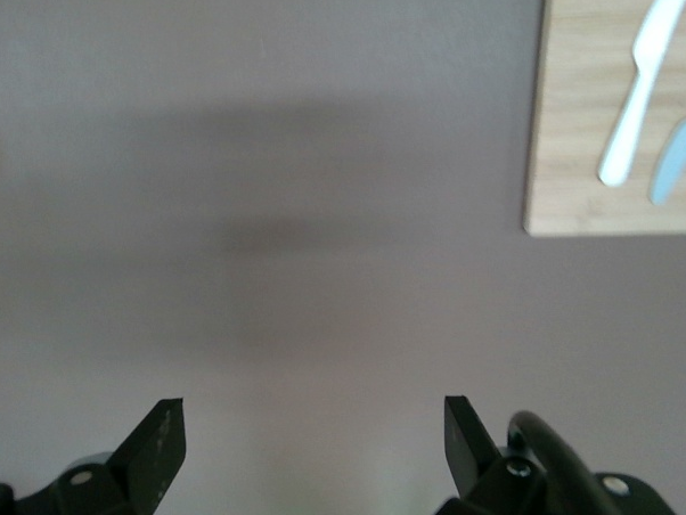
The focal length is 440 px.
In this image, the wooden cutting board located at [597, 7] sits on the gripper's right.
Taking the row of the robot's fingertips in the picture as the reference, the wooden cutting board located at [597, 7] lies above it.
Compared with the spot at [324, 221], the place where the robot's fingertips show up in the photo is lower.
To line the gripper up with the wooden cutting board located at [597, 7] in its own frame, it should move 21 cm right and 22 cm up.
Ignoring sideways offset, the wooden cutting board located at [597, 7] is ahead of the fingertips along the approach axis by 20 cm.
